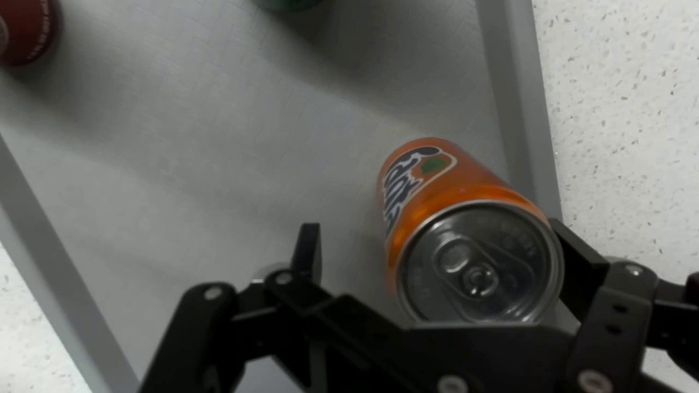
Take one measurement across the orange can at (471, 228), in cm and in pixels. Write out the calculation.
True size ≈ 5.3 cm
Edges: (385, 230), (551, 228)
Size in pixels = √((551 - 385)² + (230 - 228)²) = 166 px
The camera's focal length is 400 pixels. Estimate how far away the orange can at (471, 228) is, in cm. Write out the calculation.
Depth = focal length · true size / size in pixels = 400 · 5.3 / 166 = 12.8 cm
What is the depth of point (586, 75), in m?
0.209
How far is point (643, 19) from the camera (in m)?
0.200
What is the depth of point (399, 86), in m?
0.210
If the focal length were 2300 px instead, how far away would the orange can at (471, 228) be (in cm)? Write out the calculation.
Depth = focal length · true size / size in pixels = 2300 · 5.3 / 166 = 73.4 cm
